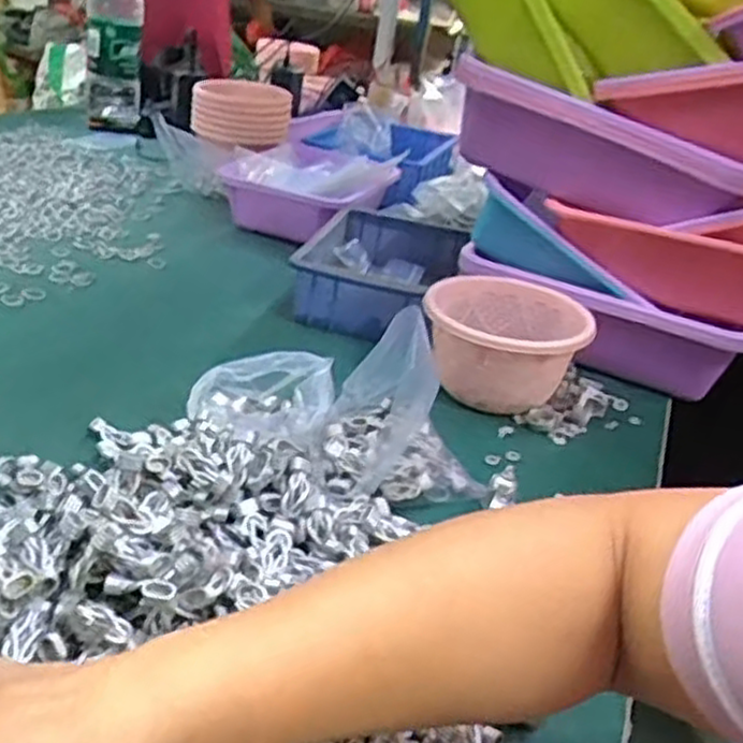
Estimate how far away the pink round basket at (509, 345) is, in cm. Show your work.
Endpoints: (431, 333), (596, 333)
Physical size ≈ 15.2 cm
Apparent size = 596 - 431 = 165 px
Focal length ≈ 790 px
Distance from the camera = focal length * physical size / apparent size = 790 * 15.2 / 165 = 72.8 cm
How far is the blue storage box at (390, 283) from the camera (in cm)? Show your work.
Endpoints: (289, 264), (457, 264)
Physical size ≈ 19.2 cm
Apparent size = 457 - 289 = 168 px
Distance from the camera = focal length * physical size / apparent size = 790 * 19.2 / 168 = 90.3 cm
